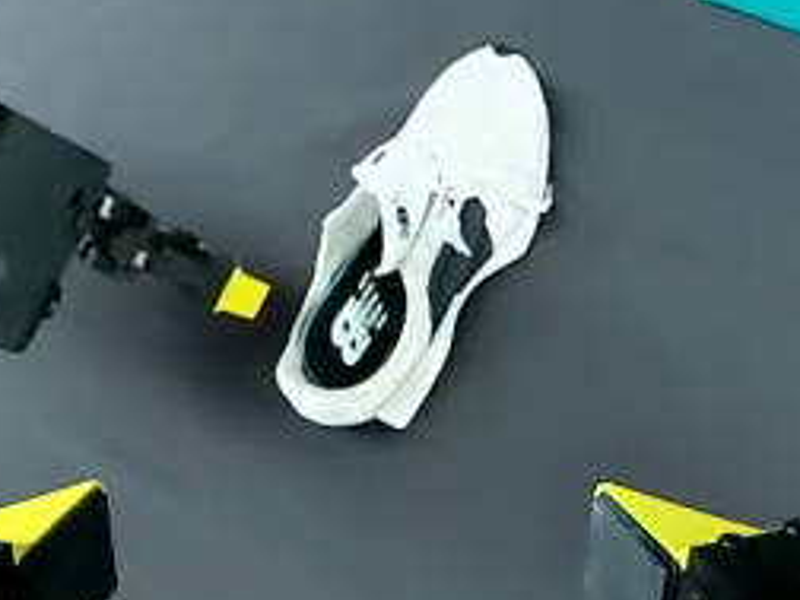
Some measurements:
I need to know whether the shoe near (449,201) is narrow enough for fingers that open to 20 cm. Is it? Answer: yes
Measured from the camera's view, what's the offset of the black insole near (357,322) from the shoe near (449,201) in left/right, up/down and forward/back? Answer: left 5.9 cm, down 7.9 cm and forward 2.1 cm
